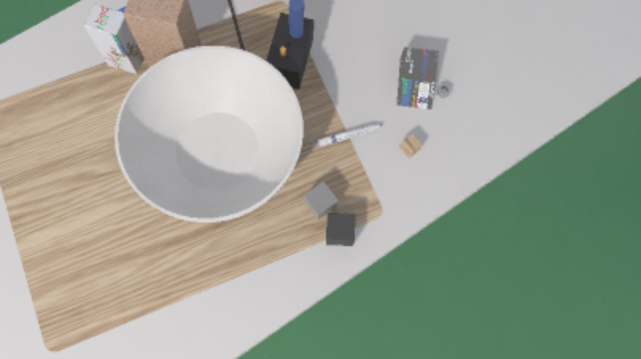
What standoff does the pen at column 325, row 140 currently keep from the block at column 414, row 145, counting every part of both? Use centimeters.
3
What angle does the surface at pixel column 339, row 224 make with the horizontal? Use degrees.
0
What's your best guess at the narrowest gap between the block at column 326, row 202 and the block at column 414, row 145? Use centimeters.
11
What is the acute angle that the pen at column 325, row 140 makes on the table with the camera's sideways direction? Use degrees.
17
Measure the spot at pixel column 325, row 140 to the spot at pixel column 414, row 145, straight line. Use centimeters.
11
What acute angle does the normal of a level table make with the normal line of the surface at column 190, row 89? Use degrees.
48
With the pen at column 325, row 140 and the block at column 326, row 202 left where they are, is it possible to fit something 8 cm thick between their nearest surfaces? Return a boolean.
False
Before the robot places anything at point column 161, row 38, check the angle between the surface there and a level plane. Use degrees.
90
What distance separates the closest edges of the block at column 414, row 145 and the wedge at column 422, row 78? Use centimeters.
4
